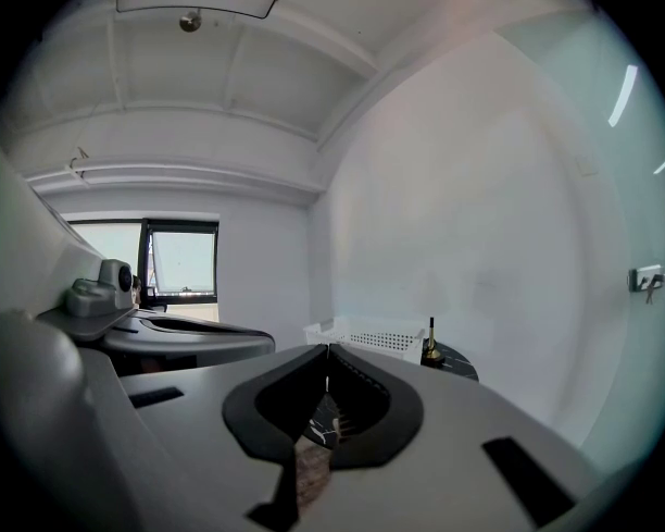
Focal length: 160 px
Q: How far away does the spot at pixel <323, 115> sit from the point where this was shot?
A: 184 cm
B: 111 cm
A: A
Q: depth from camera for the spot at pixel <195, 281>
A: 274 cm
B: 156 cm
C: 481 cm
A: B
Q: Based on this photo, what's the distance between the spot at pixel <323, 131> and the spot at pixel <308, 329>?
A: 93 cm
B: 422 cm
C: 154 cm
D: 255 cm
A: D
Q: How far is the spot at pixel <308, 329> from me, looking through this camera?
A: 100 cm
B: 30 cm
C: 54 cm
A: C
